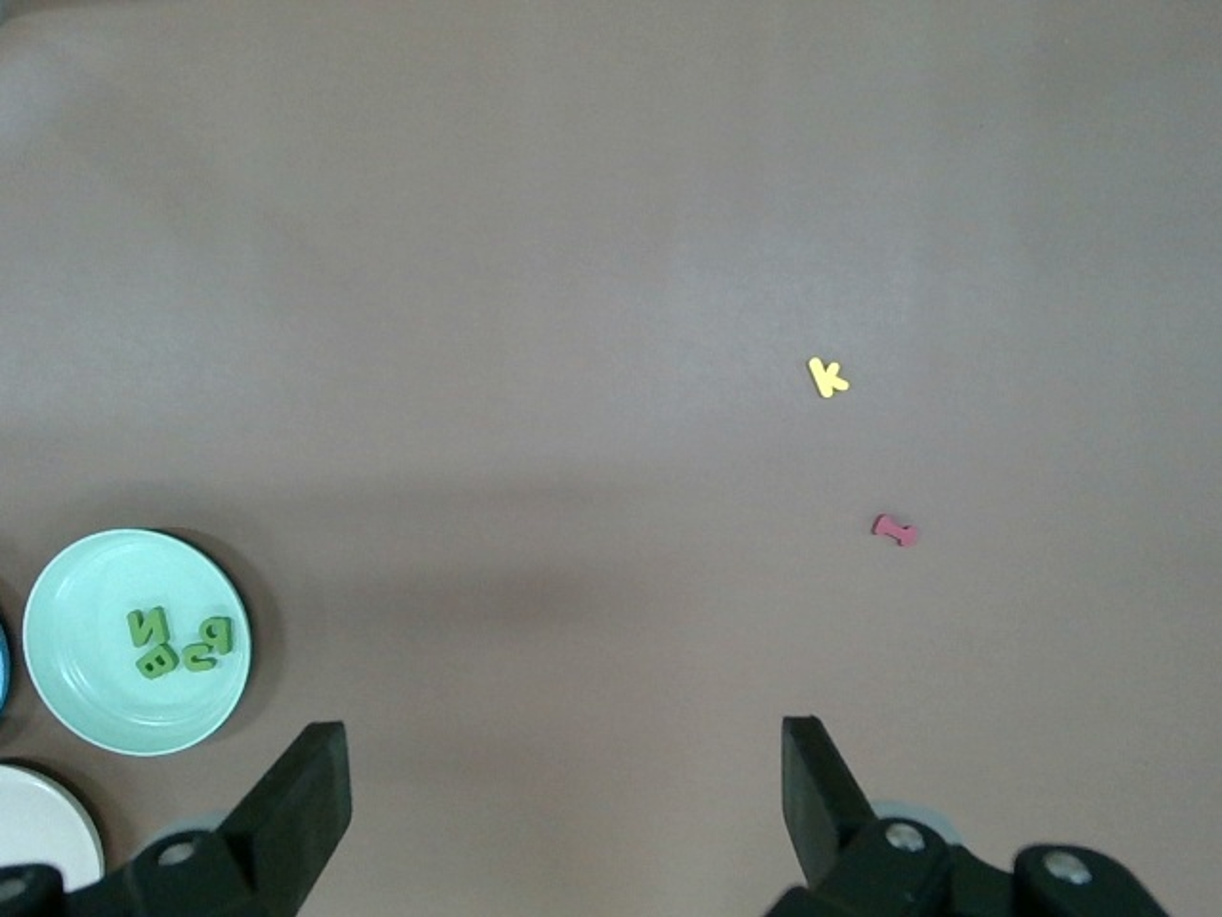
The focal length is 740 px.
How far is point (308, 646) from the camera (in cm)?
64.3
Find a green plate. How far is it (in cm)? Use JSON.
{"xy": [83, 654], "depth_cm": 64.3}
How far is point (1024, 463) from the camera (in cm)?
59.5
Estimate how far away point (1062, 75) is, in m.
0.566
